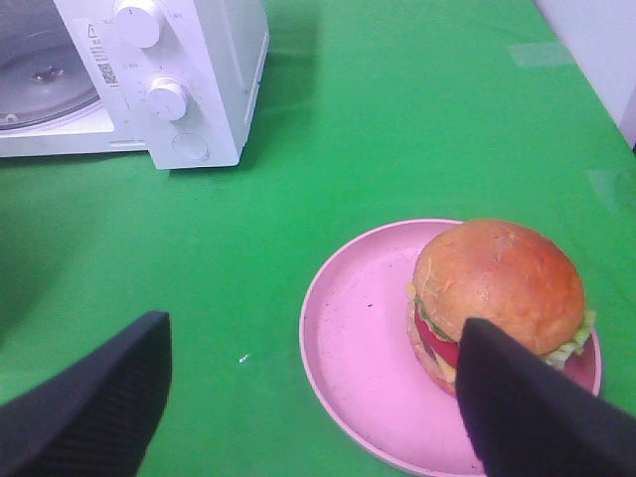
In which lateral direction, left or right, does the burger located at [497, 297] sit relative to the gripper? It's right for the burger located at [497, 297].
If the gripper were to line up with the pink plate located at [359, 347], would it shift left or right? Right, as far as I can tell.
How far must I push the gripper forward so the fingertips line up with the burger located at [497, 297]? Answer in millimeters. Around 135 millimeters to go.
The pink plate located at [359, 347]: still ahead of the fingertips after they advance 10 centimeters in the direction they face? yes
